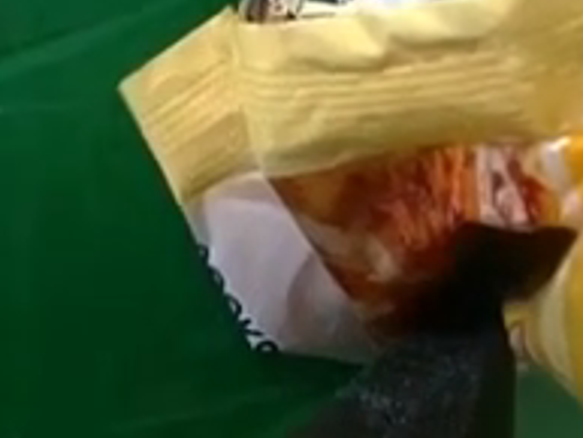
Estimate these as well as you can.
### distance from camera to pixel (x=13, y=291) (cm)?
Roughly 8.3 cm.

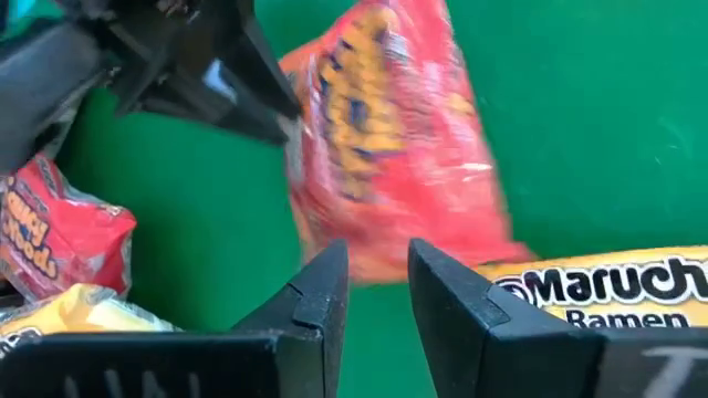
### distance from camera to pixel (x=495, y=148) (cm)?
Roughly 19.5 cm.

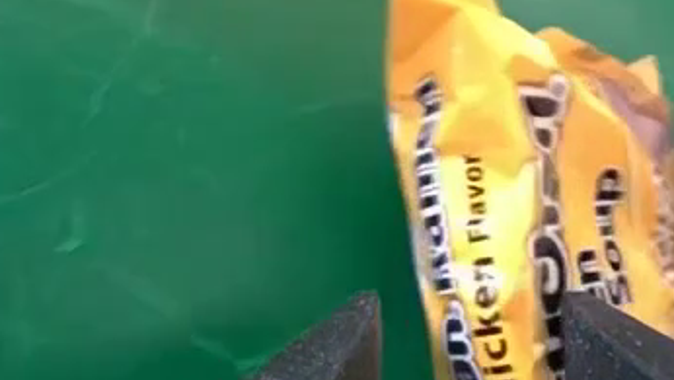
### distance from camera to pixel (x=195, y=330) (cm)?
Roughly 11.3 cm.

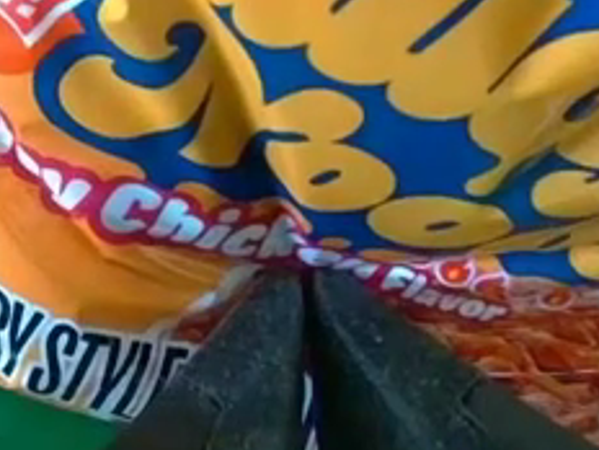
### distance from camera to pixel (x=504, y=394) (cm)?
Roughly 7.5 cm.

